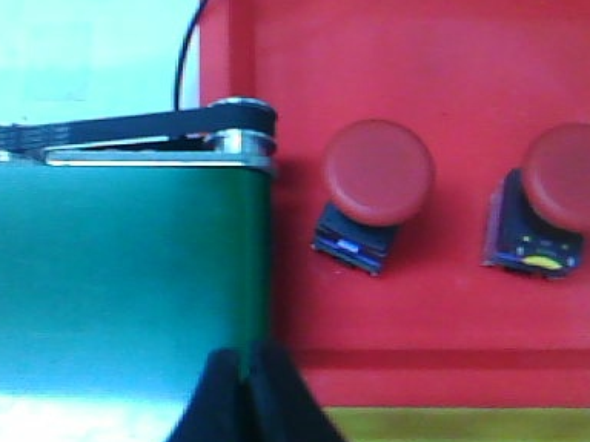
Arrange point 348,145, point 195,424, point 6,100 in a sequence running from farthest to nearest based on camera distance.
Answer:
point 6,100, point 348,145, point 195,424

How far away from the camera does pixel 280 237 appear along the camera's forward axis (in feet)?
1.068

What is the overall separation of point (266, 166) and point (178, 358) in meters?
0.073

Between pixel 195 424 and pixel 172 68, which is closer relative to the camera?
pixel 195 424

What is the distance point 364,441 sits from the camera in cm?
30.3

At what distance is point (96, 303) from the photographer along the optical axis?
248 mm

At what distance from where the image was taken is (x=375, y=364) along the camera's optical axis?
0.952ft

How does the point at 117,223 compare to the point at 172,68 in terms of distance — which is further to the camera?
the point at 172,68

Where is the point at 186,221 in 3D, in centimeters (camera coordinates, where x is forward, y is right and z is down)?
(25.7, -3.7, 0.0)

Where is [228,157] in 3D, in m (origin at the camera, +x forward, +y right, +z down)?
(0.263, -0.023, -0.022)

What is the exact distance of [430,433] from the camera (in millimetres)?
304

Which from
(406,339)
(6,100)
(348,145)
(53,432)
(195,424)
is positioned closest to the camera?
(195,424)

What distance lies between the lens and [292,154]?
337mm

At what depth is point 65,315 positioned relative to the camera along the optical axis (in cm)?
24.7

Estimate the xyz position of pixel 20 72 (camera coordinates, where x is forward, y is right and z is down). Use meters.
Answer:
(0.348, -0.129, -0.070)

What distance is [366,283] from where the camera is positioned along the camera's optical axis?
0.321 metres

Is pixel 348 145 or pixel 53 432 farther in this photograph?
pixel 348 145

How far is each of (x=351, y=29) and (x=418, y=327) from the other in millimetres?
142

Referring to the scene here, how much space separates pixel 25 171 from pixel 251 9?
145mm

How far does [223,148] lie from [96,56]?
12.2 cm

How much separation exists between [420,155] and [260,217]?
5.8cm

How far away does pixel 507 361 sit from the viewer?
29.6 cm

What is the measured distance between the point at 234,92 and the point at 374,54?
0.075 metres
